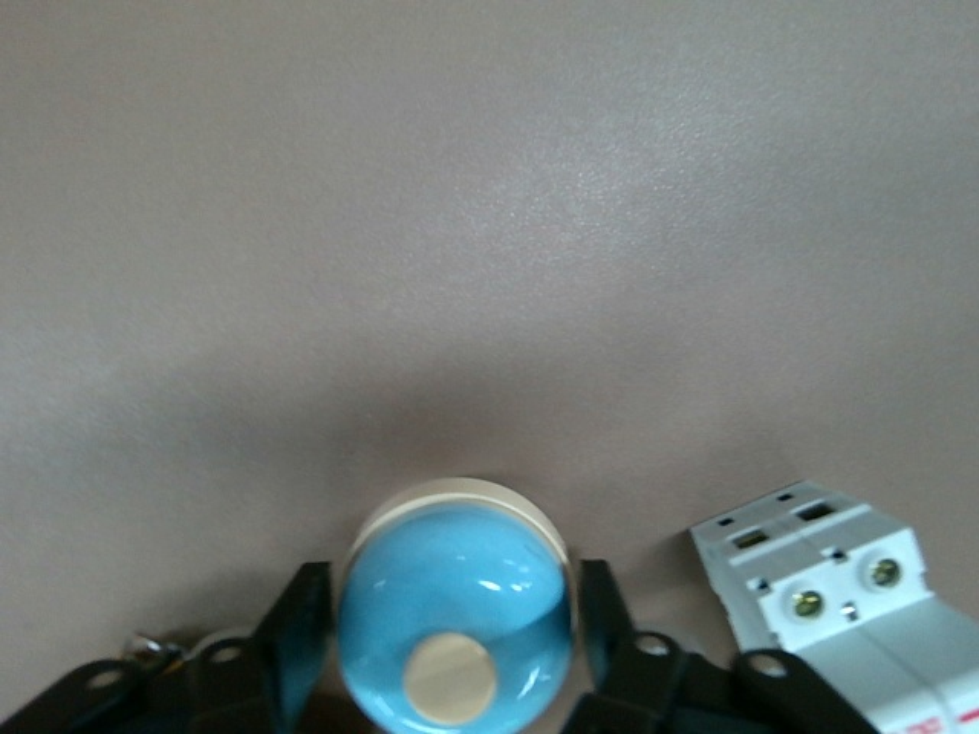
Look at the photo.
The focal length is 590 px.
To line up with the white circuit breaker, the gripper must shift right.
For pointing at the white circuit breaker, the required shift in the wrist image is up.
